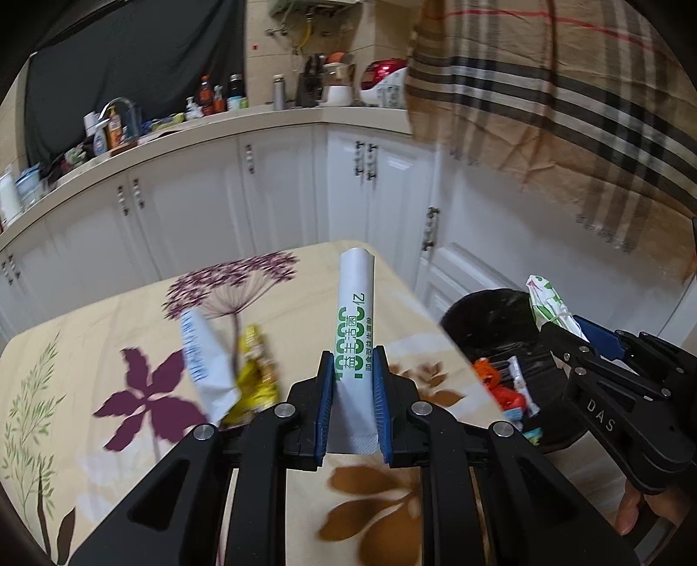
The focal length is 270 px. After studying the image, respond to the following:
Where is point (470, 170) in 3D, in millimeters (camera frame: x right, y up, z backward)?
(242, 249, -470)

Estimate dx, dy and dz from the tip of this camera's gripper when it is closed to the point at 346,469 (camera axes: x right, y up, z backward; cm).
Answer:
(-0.3, -7.8, -1.1)

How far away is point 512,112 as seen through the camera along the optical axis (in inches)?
11.27

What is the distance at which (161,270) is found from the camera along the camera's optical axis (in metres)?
0.884

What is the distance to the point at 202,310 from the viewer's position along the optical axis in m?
0.249

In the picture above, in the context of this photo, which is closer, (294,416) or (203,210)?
(294,416)

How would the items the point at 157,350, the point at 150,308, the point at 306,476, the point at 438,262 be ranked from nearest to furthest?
the point at 306,476 < the point at 157,350 < the point at 150,308 < the point at 438,262

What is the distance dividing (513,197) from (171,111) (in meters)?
1.564

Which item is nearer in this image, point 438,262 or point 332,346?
point 332,346

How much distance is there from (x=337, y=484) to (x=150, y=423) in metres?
0.154

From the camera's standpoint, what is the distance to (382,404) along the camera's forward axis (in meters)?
0.084

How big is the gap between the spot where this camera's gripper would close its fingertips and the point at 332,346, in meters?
0.091

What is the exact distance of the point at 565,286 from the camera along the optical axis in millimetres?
362

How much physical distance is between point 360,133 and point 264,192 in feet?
1.458

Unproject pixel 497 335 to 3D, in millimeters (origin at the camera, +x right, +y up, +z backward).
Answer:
(256, -76, -418)

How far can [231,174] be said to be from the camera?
0.843 meters

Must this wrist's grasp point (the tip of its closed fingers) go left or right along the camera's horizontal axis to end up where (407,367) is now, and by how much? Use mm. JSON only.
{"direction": "right", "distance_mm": 44}

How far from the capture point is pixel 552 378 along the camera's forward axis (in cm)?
31.7

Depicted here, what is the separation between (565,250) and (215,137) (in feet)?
3.334

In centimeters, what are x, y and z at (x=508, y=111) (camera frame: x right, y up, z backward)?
(24.3, 28.1, -29.2)

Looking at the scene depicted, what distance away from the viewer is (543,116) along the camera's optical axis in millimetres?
241

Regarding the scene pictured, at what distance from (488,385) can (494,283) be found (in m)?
0.242

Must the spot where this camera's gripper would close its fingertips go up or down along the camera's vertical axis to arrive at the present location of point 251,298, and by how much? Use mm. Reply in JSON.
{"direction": "up", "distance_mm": 28}

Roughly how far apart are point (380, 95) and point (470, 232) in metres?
0.584

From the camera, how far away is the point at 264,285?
0.279 meters

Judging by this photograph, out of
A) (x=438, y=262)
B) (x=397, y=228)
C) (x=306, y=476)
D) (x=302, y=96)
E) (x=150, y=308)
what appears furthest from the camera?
(x=302, y=96)

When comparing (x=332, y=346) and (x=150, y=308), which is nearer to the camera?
(x=332, y=346)
